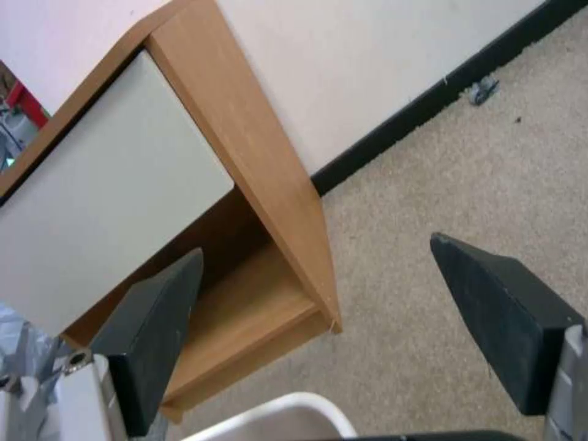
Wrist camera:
What's the camera's distance to pixel (399, 129)? Report lengths in cm.

72.7

How far from the camera would you say pixel (541, 405) is? Report lengths in cm.

7.8

does the camera sit more than 69 cm from pixel (143, 43)

no

In terms of depth, which comes first from the camera: pixel (474, 398) or pixel (477, 76)?

pixel (474, 398)

Given pixel (315, 287) and pixel (27, 35), return the one closer to the camera.

pixel (315, 287)

